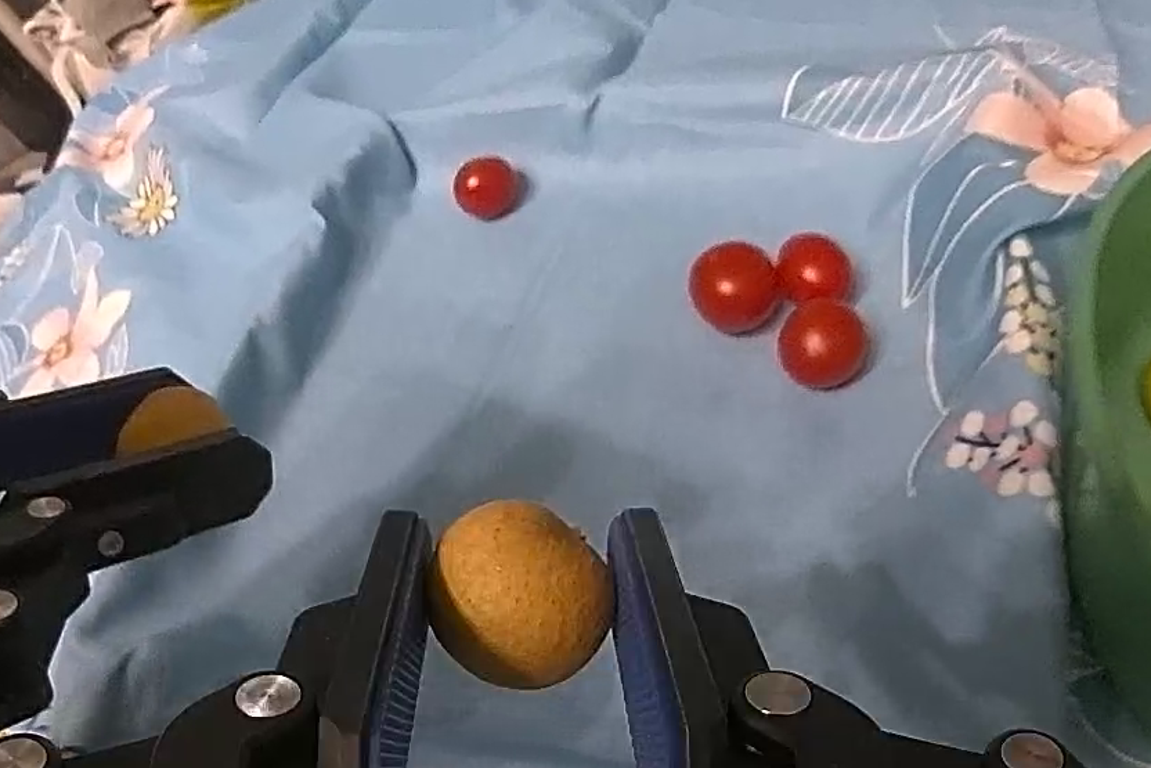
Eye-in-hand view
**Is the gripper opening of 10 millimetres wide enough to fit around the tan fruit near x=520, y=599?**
no

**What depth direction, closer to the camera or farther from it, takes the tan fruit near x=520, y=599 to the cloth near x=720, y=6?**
farther

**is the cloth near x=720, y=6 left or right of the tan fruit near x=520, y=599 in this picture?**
right

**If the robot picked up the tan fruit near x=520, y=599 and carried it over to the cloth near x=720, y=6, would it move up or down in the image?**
up

